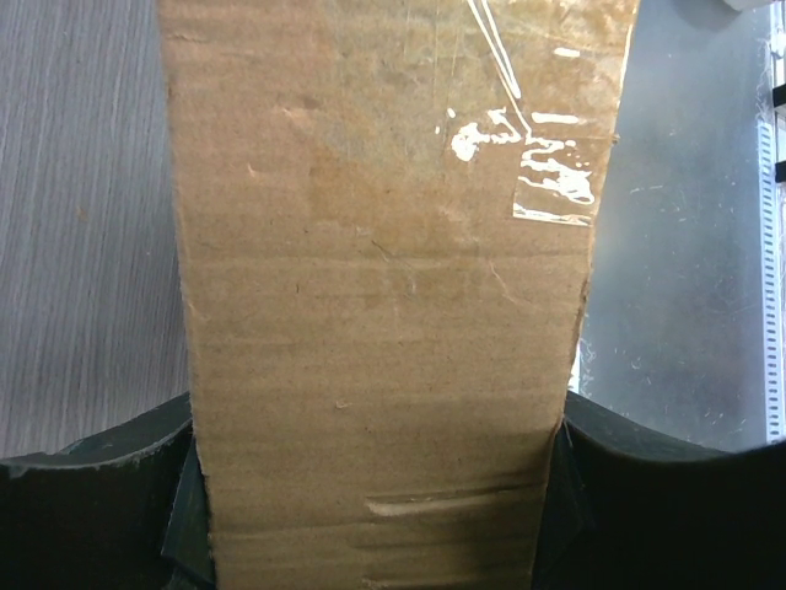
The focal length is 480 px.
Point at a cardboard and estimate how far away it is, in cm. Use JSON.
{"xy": [391, 162], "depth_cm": 6.7}
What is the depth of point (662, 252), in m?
0.541
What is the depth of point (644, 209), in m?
0.531
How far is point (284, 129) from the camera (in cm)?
6.4
